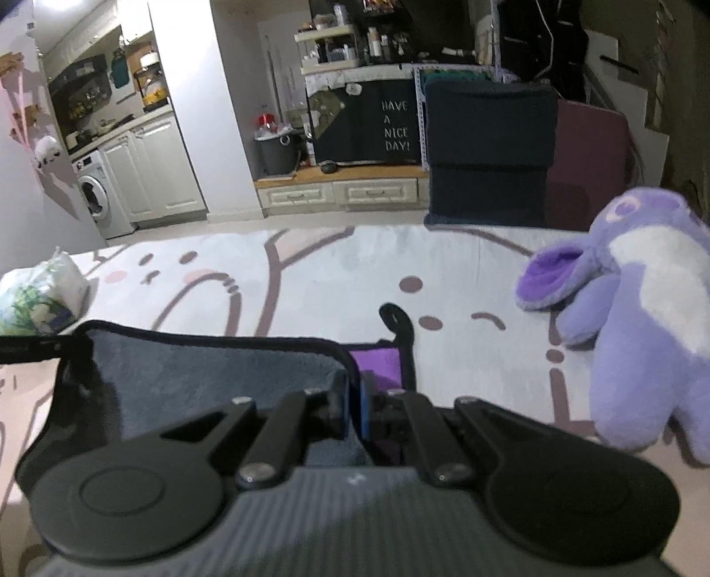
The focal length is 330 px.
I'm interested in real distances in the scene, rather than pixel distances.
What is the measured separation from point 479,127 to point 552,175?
2.672ft

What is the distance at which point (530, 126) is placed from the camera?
72.4cm

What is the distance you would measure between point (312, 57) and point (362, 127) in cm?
50.9

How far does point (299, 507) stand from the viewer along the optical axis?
47mm

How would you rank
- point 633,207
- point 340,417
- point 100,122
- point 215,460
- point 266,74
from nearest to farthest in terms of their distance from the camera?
point 215,460 < point 340,417 < point 633,207 < point 266,74 < point 100,122

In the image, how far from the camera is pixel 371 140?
5.639 feet

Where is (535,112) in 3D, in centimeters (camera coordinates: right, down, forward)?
(48.8, -51.4, 69.4)

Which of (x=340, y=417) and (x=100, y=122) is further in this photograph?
(x=100, y=122)

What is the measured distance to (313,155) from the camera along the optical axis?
75.93 inches

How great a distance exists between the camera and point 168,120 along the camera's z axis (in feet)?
5.460

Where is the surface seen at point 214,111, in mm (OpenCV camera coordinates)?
(-839, -1126, 1598)

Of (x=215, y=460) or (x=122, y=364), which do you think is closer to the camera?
(x=215, y=460)

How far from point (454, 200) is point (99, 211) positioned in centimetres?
293.4

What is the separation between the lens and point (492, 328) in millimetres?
227

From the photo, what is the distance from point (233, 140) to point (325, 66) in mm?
702

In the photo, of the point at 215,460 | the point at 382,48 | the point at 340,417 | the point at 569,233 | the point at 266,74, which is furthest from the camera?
the point at 266,74

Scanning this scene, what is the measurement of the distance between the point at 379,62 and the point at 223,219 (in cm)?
145.2

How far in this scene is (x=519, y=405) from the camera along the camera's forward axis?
17.9 cm

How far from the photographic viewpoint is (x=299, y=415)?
0.272 ft

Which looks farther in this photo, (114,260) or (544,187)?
(544,187)

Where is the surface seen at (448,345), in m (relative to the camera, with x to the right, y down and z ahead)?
(0.064, 0.031, 0.223)

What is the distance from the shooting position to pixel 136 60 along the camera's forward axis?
1.660m

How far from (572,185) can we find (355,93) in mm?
1229
